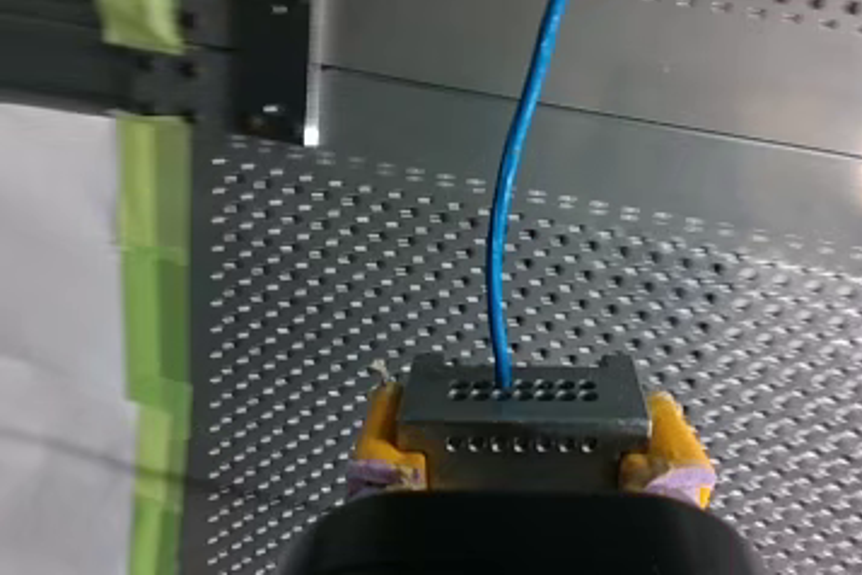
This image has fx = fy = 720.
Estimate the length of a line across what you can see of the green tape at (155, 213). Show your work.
Actual span ≈ 4.7 cm
Opposite edges: (126, 344), (187, 344)
Apparent span = 187 - 126 = 61 px
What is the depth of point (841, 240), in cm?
44.4
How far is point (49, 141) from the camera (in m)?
0.50
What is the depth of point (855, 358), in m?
0.46
